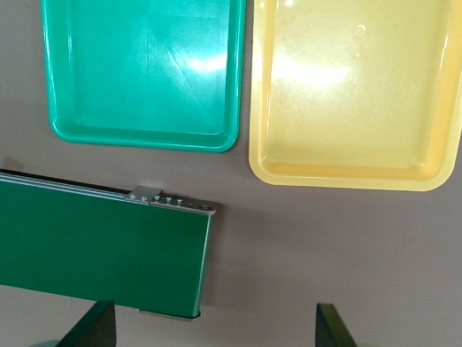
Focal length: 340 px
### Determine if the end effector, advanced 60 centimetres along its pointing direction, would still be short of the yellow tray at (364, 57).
Nope

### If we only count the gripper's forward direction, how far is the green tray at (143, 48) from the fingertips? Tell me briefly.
31.0 centimetres from the fingertips.

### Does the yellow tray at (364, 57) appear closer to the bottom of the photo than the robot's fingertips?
Nope.

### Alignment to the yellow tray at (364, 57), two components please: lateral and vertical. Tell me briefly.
That's 17.1 centimetres to the right and 19.2 centimetres up.

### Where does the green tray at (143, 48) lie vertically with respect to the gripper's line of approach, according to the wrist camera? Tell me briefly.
Nudge it 20.8 centimetres up.

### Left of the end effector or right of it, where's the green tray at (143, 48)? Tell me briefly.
The answer is left.

